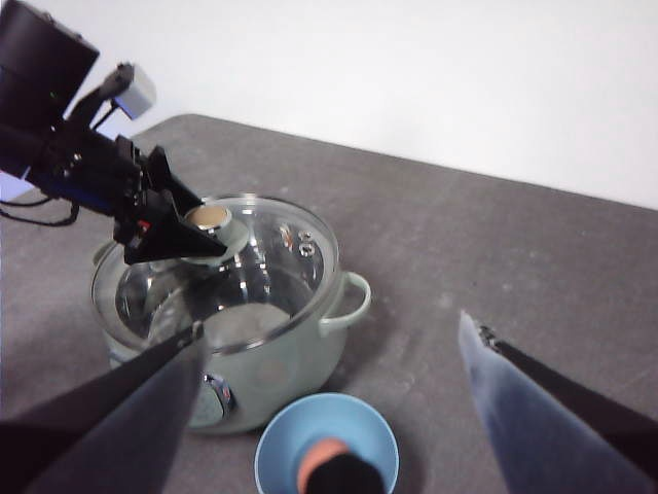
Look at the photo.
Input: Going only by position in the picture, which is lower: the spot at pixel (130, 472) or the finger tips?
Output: The spot at pixel (130, 472).
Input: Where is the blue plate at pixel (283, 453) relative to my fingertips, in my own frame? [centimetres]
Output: Left by 4.8 centimeters, down by 25.3 centimeters and forward by 20.7 centimeters.
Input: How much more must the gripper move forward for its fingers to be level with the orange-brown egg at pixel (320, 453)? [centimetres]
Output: 20.0 centimeters.
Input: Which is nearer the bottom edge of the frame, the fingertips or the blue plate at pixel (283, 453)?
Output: The blue plate at pixel (283, 453).
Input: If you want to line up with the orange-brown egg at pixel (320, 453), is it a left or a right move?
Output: Left.
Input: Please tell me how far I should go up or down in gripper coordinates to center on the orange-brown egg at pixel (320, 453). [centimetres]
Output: Down by 24.6 centimeters.
